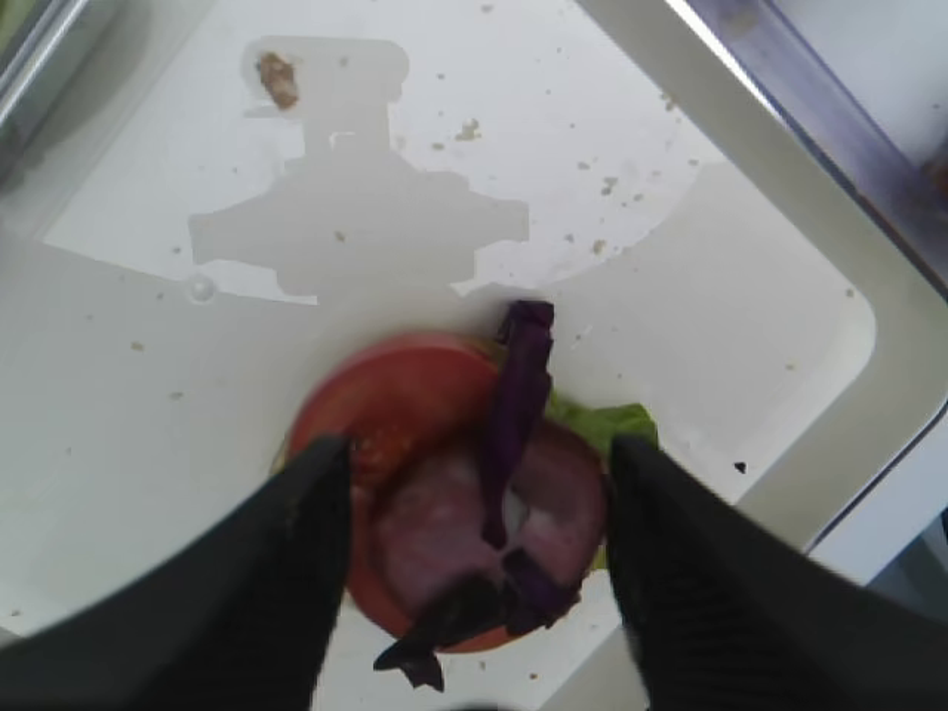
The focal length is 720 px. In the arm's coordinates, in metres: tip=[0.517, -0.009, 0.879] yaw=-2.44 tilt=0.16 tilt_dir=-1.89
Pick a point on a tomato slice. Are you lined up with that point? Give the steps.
Tomato slice: at (387, 408)
Spot straight below the gripper: (446, 377)
Error right in the image ≈ -0.015 m
Error up in the image ≈ -0.007 m
Image right, in the arm's axes = (cos(yaw), sin(yaw)) = (cos(-2.44), sin(-2.44)) = (-0.764, -0.645)
Image up, in the arm's axes = (-sin(yaw), cos(yaw)) = (0.645, -0.764)
Move = error right * image right + error up * image up = -0.015 * (-0.764, -0.645) + (-0.007) * (0.645, -0.764) = (0.007, 0.015) m
New position = tip + move = (0.517, -0.009) + (0.007, 0.015) = (0.524, 0.006) m
Length of the move = sqrt(0.007^2 + 0.015^2) = 0.017 m
Lined up (within 0.02 m)? 0.017 < 0.02, so yes
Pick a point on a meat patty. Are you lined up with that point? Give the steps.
Meat patty: at (446, 519)
Spot straight below the gripper: (446, 377)
Error right in the image ≈ -0.001 m
Error up in the image ≈ -0.034 m
Image right, in the arm's axes = (cos(yaw), sin(yaw)) = (cos(-2.44), sin(-2.44)) = (-0.764, -0.645)
Image up, in the arm's axes = (-sin(yaw), cos(yaw)) = (0.645, -0.764)
Move = error right * image right + error up * image up = -0.001 * (-0.764, -0.645) + (-0.034) * (0.645, -0.764) = (-0.021, 0.027) m
New position = tip + move = (0.517, -0.009) + (-0.021, 0.027) = (0.496, 0.018) m
Length of the move = sqrt((-0.021)^2 + 0.027^2) = 0.034 m
Lined up (within 0.02 m)? 0.034 >= 0.02, so no
